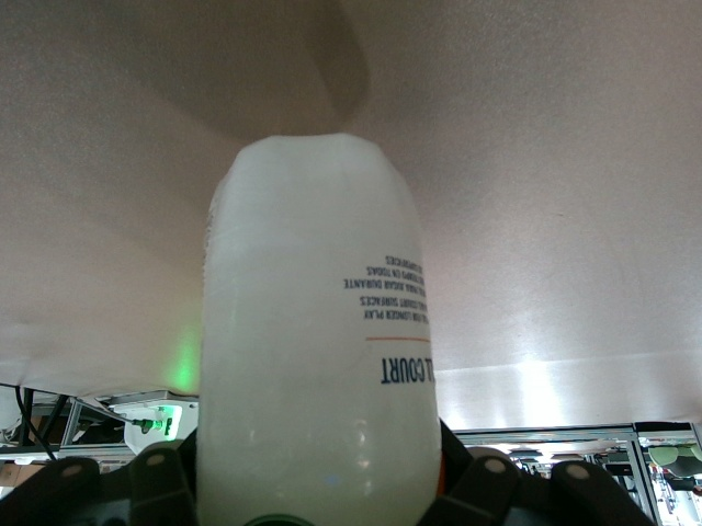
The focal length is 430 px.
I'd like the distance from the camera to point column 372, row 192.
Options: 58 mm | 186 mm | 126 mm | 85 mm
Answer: 126 mm
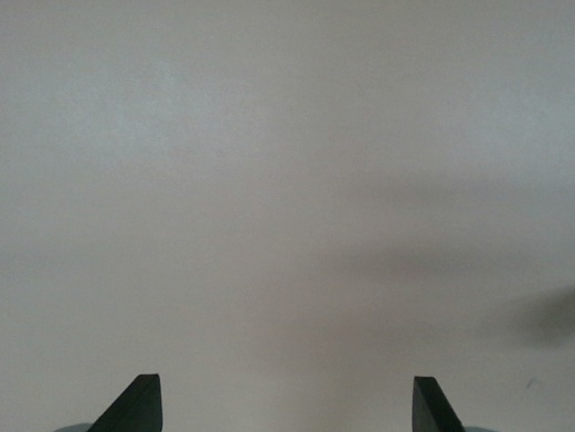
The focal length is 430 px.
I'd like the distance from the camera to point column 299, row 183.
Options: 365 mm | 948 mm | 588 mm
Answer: 588 mm
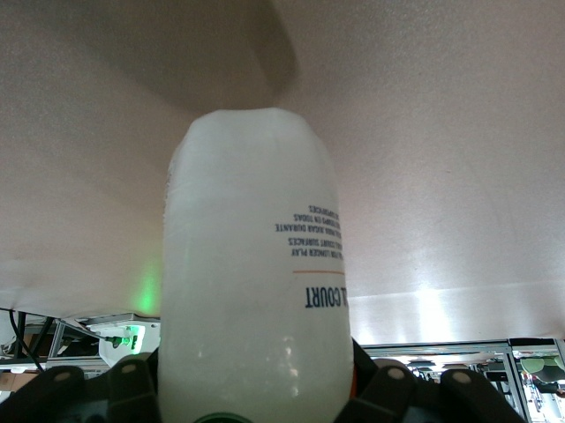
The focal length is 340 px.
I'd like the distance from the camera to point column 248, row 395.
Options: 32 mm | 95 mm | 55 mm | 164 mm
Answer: 95 mm
